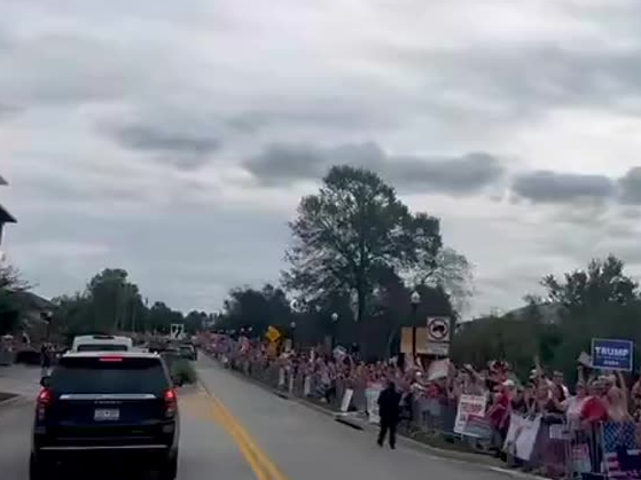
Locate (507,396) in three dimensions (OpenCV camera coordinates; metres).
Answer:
(3.76, 3.16, 23.39)

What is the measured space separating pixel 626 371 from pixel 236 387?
36.5 meters

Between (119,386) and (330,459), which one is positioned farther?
(330,459)

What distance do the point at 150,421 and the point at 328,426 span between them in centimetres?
1824

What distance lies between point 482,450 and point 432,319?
305 inches

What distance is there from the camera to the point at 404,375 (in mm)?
34874

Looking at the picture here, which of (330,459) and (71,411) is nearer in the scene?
(71,411)

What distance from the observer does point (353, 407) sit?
141ft

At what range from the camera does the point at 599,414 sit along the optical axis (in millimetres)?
17953

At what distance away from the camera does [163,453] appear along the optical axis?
644 inches

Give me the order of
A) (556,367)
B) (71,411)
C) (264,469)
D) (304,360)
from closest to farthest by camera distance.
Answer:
(71,411), (264,469), (556,367), (304,360)

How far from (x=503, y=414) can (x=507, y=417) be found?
199 millimetres

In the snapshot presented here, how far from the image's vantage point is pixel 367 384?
132ft

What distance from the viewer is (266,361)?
248 feet

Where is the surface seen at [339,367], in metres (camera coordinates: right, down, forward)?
(0.82, 5.22, 48.14)

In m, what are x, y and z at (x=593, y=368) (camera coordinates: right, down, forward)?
(5.67, 2.67, 24.08)

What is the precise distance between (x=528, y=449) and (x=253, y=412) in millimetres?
18463

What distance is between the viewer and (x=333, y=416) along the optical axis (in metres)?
40.5

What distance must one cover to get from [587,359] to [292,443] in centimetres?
688

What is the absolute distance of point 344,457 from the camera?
22465 mm

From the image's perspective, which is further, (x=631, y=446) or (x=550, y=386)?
(x=550, y=386)

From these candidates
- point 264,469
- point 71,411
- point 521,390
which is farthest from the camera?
point 521,390

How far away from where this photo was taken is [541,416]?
20.2 m
